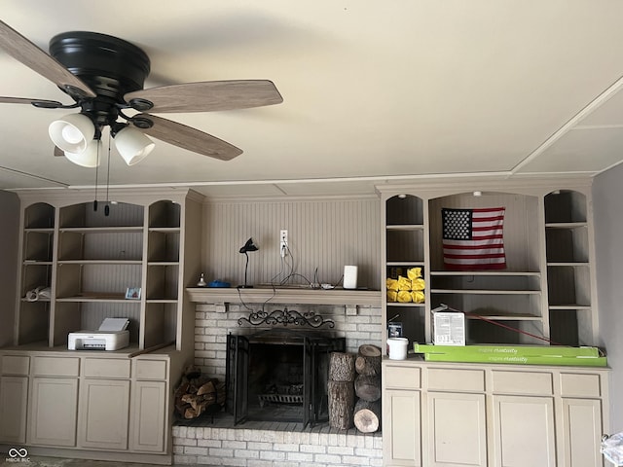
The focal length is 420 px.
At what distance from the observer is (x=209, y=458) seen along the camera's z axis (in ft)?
12.5

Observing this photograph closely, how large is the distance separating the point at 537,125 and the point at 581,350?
2.01m

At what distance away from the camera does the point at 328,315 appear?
425 centimetres

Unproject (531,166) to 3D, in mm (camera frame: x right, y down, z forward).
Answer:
(1650, -501, 3193)

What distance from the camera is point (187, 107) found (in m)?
1.47

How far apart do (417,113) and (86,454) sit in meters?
4.10

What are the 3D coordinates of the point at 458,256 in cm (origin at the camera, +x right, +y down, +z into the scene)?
(135, 21, 392)

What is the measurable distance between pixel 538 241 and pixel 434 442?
1.91 meters

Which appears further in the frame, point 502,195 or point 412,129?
point 502,195

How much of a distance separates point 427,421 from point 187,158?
2.77 metres

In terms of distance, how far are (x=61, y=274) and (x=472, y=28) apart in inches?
172

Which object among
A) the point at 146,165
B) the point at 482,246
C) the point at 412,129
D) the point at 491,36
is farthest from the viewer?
the point at 482,246

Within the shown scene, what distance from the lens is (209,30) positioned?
1395mm

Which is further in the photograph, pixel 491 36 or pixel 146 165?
pixel 146 165

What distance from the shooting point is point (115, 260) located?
440 cm

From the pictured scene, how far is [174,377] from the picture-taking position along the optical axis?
3.94 metres

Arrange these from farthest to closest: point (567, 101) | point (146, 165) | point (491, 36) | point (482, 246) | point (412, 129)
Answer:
point (482, 246) > point (146, 165) > point (412, 129) > point (567, 101) > point (491, 36)

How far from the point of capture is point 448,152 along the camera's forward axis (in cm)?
286

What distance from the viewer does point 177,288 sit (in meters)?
4.42

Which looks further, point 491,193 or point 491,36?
point 491,193

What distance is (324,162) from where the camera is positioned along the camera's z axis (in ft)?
10.3

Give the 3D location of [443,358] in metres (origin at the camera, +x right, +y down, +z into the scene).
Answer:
(1.08, 1.02, 3.48)

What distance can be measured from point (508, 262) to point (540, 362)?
95 cm
